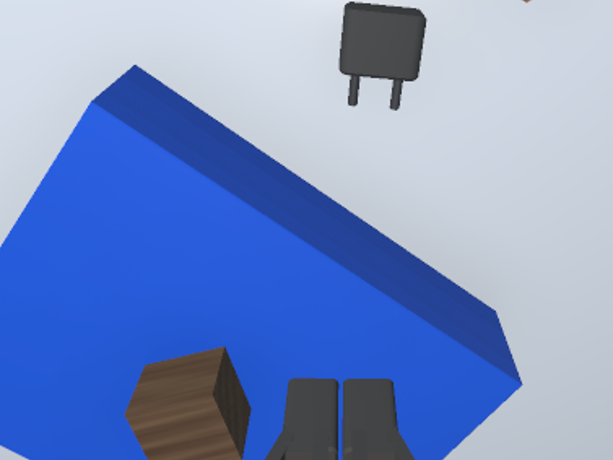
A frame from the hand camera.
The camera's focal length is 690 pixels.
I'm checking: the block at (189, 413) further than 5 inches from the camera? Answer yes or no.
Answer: yes
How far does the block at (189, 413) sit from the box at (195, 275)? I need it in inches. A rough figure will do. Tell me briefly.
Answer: Best guess: 2 inches.
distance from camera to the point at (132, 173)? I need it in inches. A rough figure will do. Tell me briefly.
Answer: Roughly 11 inches from the viewpoint.
